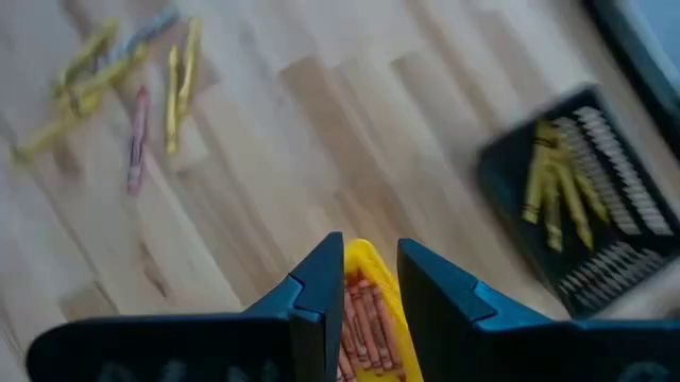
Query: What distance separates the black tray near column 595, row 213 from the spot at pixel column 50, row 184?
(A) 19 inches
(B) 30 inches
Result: A
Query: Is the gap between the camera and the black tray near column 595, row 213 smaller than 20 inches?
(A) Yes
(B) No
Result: A
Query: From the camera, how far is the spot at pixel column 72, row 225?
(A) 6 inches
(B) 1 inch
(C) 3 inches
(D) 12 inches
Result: D
